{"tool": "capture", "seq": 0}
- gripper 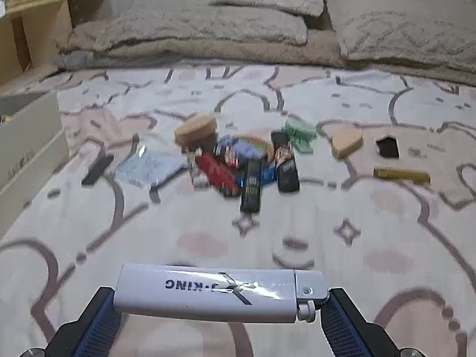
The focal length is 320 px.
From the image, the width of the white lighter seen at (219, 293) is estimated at 1.9 cm.
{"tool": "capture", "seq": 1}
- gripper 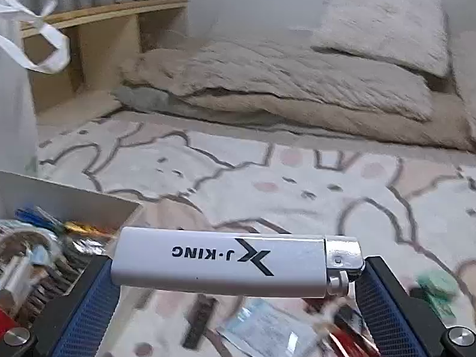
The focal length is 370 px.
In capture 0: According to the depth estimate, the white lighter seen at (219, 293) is 10.7 cm from the camera.
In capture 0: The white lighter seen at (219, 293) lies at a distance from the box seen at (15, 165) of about 36.7 cm.
